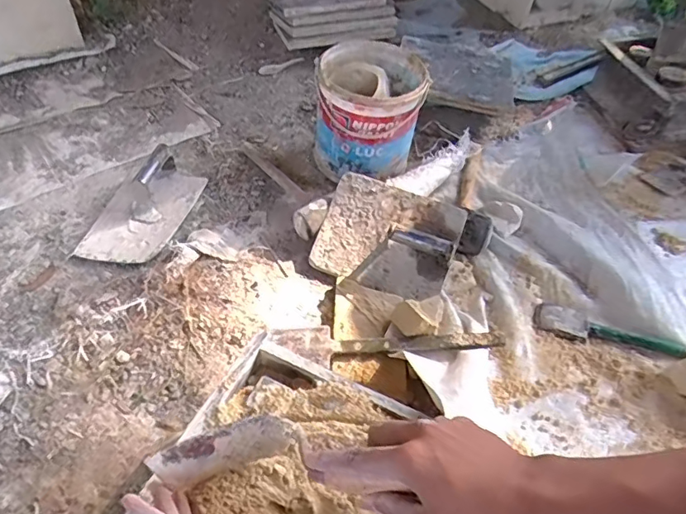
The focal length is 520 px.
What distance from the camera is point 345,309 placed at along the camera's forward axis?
2.410 ft

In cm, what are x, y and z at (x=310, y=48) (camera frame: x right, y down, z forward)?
(-7.3, -46.7, 115.7)

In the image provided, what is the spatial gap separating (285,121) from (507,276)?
0.533m

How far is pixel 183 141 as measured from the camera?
3.315 feet

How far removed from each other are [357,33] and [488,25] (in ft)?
1.471

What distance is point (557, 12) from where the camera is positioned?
4.456 ft

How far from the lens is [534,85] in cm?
119.1

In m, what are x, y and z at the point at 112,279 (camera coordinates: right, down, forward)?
(-0.344, 0.034, 0.773)

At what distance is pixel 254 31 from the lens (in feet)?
4.144

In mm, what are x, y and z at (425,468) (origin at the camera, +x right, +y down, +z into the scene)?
(58, 149, 363)

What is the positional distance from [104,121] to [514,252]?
2.725 feet

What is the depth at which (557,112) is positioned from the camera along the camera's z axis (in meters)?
1.088

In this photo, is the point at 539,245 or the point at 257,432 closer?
the point at 257,432

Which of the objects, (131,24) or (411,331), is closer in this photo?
(411,331)

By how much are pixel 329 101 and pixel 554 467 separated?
630 millimetres

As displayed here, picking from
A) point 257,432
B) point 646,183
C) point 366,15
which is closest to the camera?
point 257,432

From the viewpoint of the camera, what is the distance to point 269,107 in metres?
1.075

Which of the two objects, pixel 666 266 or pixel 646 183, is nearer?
pixel 666 266

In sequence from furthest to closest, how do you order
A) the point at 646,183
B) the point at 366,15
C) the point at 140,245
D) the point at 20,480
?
the point at 366,15
the point at 646,183
the point at 140,245
the point at 20,480

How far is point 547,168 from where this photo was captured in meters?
1.012

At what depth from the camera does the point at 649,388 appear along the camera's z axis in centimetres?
71.8

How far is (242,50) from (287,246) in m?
0.613

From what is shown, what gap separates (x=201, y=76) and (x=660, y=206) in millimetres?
977
